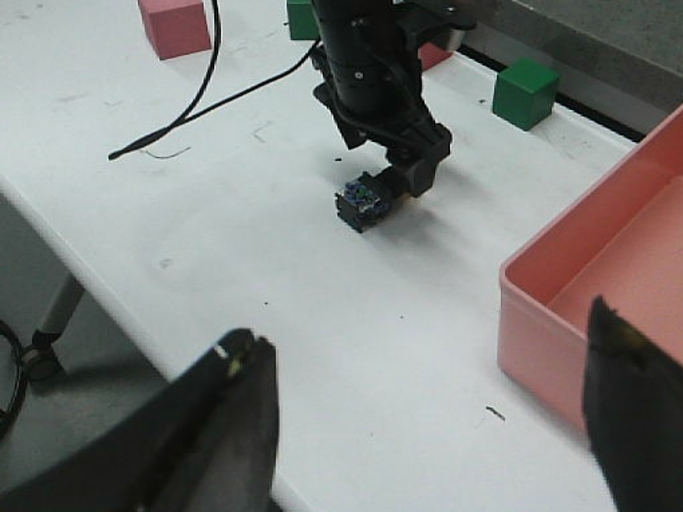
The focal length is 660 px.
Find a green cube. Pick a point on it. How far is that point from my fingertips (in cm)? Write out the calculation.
Where the fingertips would meet: at (430, 371), depth ≈ 11.7 cm
Green cube: at (526, 86), depth ≈ 66.9 cm
Forward = object depth - fingertip depth = 66.9 - 11.7 = 55.2 cm
Right of the fingertips ≈ 11.2 cm
Down from the fingertips ≈ -13.8 cm
Distance = √(forward² + right² + down²) = √(55.2² + 11.2² + (-13.8)²) = 58.0 cm
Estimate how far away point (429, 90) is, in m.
0.74
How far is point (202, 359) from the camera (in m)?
0.10
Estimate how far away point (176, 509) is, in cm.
7.5
